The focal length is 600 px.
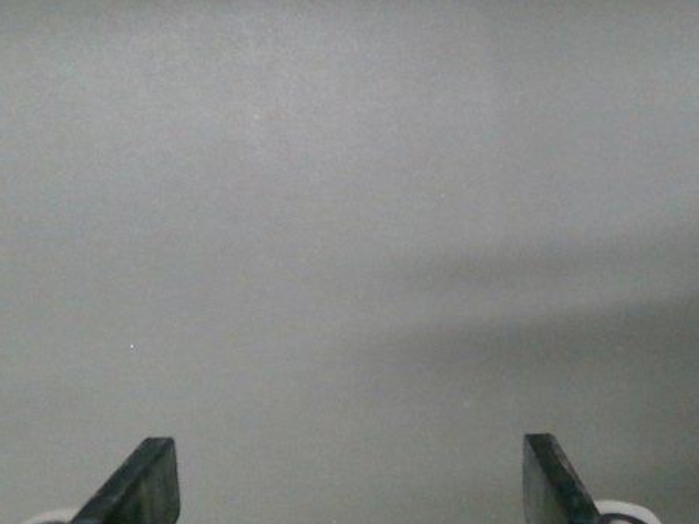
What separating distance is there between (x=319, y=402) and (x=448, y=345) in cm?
13.7

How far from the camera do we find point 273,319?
1.867 ft

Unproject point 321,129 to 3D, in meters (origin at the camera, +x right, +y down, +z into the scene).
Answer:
(-0.025, -0.119, 0.532)

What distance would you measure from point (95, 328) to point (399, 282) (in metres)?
0.291

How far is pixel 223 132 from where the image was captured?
21.16 inches

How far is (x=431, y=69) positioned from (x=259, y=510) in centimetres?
46.0

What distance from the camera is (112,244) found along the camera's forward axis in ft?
1.847

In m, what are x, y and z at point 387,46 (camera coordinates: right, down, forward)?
(0.033, -0.189, 0.515)

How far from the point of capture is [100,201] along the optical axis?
1.823ft

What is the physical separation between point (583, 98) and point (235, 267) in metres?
0.352

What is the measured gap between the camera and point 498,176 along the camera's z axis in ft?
1.745

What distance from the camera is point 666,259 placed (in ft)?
1.767

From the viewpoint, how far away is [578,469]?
1.913 feet

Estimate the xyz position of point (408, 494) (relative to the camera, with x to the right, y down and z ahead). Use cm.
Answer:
(6.0, 23.3, 59.7)

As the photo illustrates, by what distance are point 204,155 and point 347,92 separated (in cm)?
14.0

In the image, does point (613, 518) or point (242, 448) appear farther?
point (242, 448)

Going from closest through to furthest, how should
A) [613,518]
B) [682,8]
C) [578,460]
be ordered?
[613,518] < [682,8] < [578,460]

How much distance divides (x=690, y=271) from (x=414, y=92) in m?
0.310

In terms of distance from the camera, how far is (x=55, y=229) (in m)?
0.563

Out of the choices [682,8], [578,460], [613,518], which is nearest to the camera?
[613,518]

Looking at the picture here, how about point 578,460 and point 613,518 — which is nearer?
point 613,518

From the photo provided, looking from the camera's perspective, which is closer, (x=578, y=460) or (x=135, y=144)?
(x=135, y=144)

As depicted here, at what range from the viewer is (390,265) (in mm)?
553
